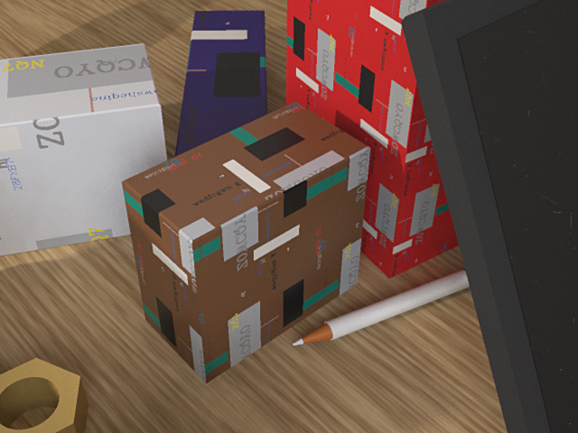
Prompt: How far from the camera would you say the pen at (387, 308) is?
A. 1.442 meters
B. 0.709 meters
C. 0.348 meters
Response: C

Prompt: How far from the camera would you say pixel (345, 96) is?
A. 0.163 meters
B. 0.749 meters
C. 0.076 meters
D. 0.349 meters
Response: D

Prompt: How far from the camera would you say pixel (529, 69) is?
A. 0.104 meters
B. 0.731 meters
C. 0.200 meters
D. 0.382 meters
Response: C

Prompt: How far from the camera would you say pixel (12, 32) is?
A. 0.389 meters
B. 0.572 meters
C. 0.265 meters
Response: B

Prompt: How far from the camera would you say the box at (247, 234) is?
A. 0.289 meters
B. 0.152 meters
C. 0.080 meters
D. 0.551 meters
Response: A

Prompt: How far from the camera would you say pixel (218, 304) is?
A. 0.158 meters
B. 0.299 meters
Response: B

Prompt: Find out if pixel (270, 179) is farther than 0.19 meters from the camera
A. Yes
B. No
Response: A

